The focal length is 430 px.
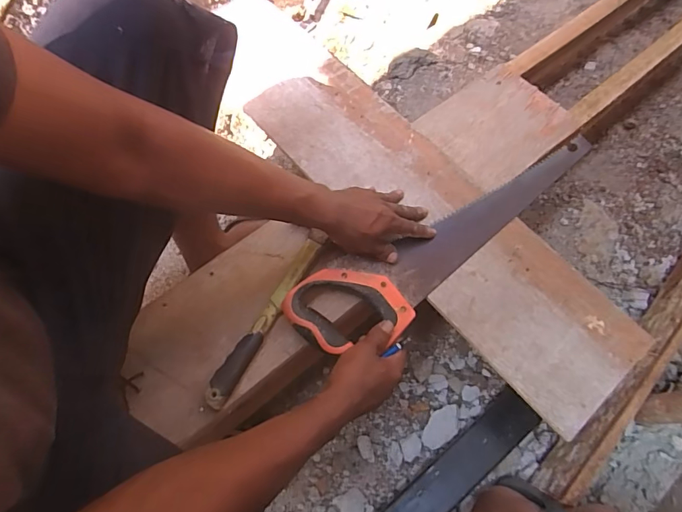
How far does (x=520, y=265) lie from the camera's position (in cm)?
57.7

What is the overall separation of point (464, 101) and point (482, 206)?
211 mm

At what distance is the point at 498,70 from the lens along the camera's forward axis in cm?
73.6

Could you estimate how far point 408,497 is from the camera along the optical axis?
578 millimetres

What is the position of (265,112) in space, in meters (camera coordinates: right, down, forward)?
(-0.119, -0.225, 0.678)

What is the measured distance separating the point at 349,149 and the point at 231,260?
0.789 ft

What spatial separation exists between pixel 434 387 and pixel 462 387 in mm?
41

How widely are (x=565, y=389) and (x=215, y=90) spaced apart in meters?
0.527

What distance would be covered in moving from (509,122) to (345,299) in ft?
1.304

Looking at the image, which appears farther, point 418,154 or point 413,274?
point 418,154

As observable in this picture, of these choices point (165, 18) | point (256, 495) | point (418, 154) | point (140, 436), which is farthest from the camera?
point (418, 154)

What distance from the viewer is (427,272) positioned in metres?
0.574

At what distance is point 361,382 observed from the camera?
45.6 centimetres

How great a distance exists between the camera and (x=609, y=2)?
788mm

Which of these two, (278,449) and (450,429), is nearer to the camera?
(278,449)

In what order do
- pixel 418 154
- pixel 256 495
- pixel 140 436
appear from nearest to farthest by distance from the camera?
pixel 256 495 < pixel 140 436 < pixel 418 154

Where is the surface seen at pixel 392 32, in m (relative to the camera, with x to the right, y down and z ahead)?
(0.113, -0.488, 0.944)

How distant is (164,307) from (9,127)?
356 mm

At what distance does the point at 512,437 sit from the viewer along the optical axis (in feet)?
2.026

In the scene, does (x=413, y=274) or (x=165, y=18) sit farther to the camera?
(x=413, y=274)

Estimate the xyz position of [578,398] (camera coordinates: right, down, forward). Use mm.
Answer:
(280, 168, 509)

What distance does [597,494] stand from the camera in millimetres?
600

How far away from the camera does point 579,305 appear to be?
1.819 feet
